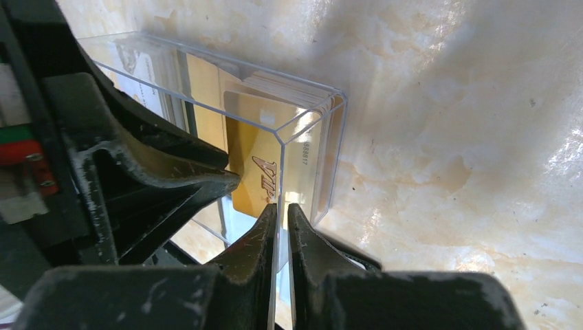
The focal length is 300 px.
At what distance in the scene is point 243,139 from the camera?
0.17 m

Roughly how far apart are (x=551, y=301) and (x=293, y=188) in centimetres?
14.5

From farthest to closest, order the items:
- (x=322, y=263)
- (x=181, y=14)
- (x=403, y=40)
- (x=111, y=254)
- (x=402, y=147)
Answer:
(x=181, y=14), (x=402, y=147), (x=403, y=40), (x=111, y=254), (x=322, y=263)

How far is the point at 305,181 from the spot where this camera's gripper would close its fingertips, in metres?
0.03

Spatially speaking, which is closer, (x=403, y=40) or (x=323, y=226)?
(x=403, y=40)

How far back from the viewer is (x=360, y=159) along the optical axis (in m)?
0.18

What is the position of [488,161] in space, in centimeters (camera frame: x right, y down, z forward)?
(9.1, -0.2, 13.7)

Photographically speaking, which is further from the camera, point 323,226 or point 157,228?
point 323,226

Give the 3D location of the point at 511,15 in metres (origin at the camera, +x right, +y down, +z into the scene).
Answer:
(0.082, -0.056, 0.109)

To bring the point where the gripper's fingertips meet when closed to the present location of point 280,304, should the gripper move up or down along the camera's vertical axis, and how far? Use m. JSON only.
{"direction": "down", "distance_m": 0.129}

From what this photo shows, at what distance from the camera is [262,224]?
110 mm

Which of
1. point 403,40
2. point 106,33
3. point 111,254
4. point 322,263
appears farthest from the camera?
point 106,33

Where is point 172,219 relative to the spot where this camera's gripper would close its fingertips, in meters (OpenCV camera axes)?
(-0.057, 0.006, 0.003)

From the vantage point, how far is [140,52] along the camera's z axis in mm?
199

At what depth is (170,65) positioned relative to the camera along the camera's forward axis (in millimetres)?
210

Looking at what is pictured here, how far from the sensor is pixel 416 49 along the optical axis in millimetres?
133

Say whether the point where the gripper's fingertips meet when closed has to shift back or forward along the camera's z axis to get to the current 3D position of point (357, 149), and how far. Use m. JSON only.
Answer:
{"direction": "forward", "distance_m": 0.026}

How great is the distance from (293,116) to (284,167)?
0.03 meters

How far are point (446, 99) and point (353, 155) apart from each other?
0.06m

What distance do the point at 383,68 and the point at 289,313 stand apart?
0.916 feet

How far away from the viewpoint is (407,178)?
16.5 centimetres

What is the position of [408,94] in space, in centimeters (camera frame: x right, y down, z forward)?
(5.6, -3.5, 14.4)

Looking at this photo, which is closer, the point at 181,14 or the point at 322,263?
the point at 322,263

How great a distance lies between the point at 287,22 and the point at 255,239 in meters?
0.12

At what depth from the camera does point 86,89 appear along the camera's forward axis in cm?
7.4

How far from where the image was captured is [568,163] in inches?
4.72

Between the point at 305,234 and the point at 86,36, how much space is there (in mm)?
326
